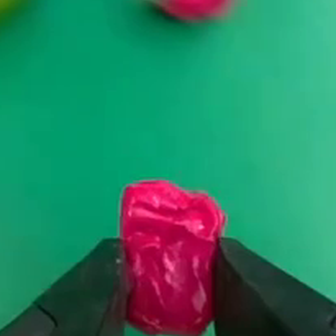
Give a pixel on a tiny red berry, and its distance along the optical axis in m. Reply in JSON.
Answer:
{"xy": [171, 254], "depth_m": 0.100}

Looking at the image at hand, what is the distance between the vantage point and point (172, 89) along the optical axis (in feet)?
0.600

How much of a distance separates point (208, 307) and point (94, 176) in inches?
3.01

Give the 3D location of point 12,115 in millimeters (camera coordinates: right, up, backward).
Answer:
(-48, 16, -160)

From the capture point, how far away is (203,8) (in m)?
0.193

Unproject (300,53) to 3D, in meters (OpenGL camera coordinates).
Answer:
(0.050, 0.044, -0.210)

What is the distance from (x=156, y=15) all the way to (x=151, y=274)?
0.409ft

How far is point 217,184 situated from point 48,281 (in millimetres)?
62

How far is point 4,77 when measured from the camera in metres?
0.165

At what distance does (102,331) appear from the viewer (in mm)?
74

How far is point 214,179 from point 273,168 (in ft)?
0.072

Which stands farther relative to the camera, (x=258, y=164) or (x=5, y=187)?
(x=258, y=164)

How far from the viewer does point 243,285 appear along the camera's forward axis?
84 mm

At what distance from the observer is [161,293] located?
0.098 m

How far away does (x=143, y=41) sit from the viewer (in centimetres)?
19.0

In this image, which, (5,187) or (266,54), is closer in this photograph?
(5,187)

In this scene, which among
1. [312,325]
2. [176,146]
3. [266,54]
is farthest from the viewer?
[266,54]

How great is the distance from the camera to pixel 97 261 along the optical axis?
0.302 ft
